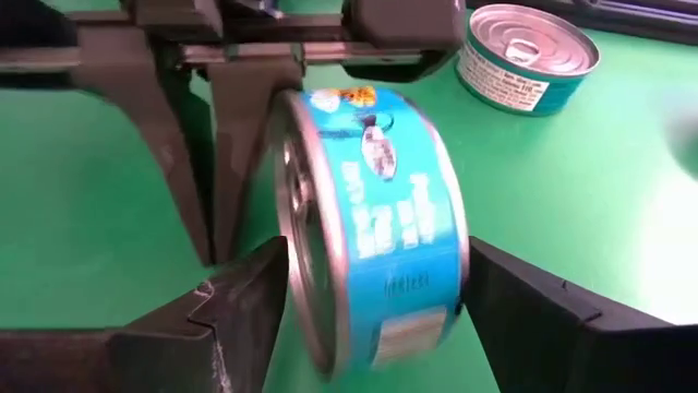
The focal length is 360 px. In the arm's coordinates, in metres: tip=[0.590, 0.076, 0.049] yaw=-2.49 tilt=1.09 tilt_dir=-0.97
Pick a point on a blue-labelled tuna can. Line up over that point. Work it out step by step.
Blue-labelled tuna can: at (375, 228)
Spot straight below the gripper: (381, 254)
Offset right in the picture ≈ -0.007 m
Offset up in the picture ≈ -0.015 m (measured parallel to the ground, though from here the point appears above the landing spot)
Picture right, in the arm's axes = (cos(yaw), sin(yaw)) = (cos(-2.49), sin(-2.49)) = (-0.795, -0.606)
Picture up, in the arm's axes = (-sin(yaw), cos(yaw)) = (0.606, -0.795)
Move = offset right × picture right + offset up × picture up = -0.007 × (-0.795, -0.606) + (-0.015) × (0.606, -0.795) = (-0.004, 0.016) m
New position = tip + move = (0.590, 0.076) + (-0.004, 0.016) = (0.586, 0.092) m
Distance to move = √((-0.004)² + 0.016²) = 0.016 m
Lined up already (within 0.02 m)? 0.016 < 0.02, so yes
